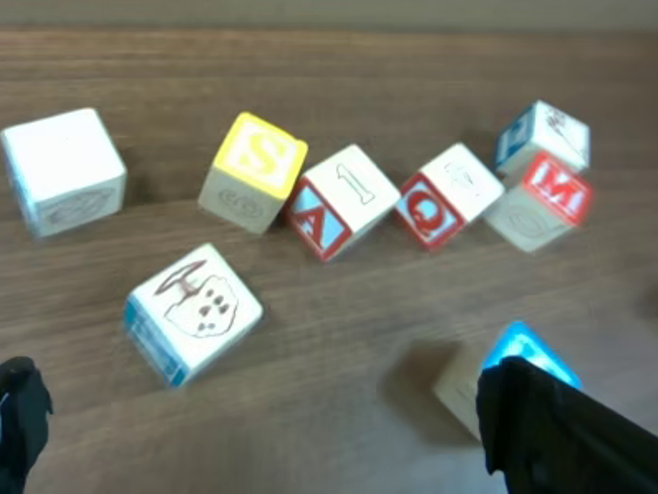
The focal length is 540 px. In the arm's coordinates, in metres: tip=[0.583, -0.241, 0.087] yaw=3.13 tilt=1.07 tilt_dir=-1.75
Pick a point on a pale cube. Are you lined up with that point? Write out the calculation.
Pale cube: pixel (65, 163)
Going straight down, the gripper lands at: (181, 460)
Error right in the picture ≈ -0.052 m
Error up in the picture ≈ 0.082 m
Picture right, in the arm's axes = (cos(yaw), sin(yaw)) = (cos(3.13), sin(3.13)) = (-1.000, 0.012)
Picture up, in the arm's axes = (-sin(yaw), cos(yaw)) = (-0.012, -1.000)
Move = error right * picture right + error up * picture up = -0.052 * (-1.000, 0.012) + 0.082 * (-0.012, -1.000) = (0.051, -0.083) m
Goal = tip + move = (0.583, -0.241) + (0.051, -0.083) = (0.634, -0.324) m
Length of the move = sqrt(0.051^2 + (-0.083)^2) = 0.097 m
Lined up (within 0.02 m)? 0.097 >= 0.02, so no
